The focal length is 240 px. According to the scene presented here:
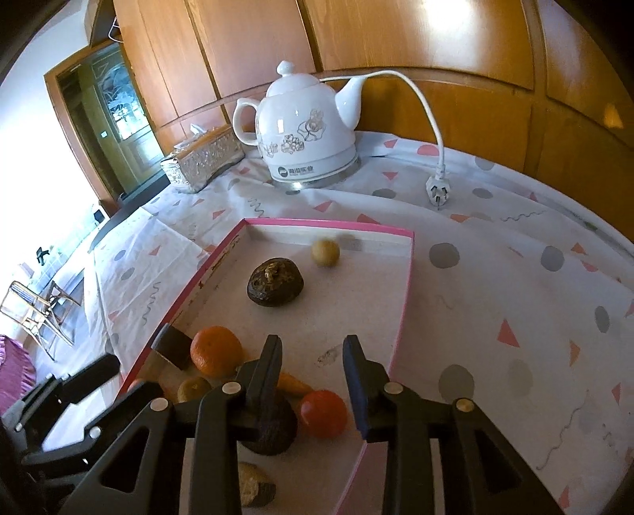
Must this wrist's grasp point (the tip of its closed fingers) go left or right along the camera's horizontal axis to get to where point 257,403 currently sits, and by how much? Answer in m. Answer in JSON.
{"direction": "left", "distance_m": 0.019}

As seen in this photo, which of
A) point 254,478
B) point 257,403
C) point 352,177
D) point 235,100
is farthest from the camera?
point 235,100

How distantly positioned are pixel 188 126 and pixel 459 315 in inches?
42.27

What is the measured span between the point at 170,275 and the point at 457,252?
1.100ft

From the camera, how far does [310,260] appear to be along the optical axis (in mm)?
236

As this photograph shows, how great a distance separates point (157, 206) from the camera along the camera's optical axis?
49.1 cm

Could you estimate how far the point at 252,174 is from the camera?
0.433 meters

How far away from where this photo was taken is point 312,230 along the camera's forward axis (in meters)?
0.239

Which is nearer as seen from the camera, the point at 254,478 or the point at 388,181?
the point at 254,478

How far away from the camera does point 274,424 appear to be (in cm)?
12.1

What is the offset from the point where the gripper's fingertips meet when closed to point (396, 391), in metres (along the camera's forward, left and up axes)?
(-0.056, -0.028, -0.003)

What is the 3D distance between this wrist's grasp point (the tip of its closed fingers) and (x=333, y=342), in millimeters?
49

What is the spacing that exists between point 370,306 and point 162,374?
19.5 centimetres

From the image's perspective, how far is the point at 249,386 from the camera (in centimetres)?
8.0

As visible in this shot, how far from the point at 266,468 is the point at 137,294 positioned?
0.930ft

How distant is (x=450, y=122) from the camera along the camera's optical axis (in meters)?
0.278

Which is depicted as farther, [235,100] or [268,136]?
[235,100]

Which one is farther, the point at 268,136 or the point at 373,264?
the point at 268,136

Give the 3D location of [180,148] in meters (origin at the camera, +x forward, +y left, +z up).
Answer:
(0.428, 0.287, 0.281)

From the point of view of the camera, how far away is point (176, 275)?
0.281m

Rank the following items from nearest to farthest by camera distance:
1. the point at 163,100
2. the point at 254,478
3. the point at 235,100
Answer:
the point at 254,478
the point at 235,100
the point at 163,100

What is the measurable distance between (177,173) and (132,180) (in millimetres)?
3935

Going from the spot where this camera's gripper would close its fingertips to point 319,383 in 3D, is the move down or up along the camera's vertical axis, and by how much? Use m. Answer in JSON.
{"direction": "down", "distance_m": 0.037}

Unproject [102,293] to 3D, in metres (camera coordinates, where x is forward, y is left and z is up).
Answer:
(0.305, 0.359, -0.030)

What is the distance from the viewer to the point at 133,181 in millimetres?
3014

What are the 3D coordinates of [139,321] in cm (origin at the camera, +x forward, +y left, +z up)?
(23.9, 20.8, -5.5)

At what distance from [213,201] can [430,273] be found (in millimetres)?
375
